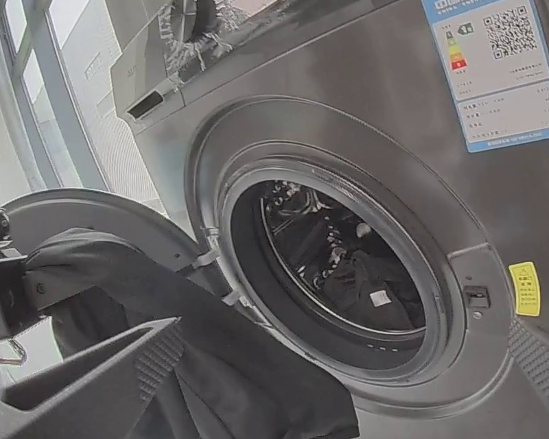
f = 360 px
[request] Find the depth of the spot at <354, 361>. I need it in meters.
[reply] 0.487
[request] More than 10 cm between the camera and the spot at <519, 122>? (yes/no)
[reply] Yes
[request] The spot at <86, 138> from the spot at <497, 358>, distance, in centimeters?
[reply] 273.9
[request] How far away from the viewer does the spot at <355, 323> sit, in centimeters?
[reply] 54.3
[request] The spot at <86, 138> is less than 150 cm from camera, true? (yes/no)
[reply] No
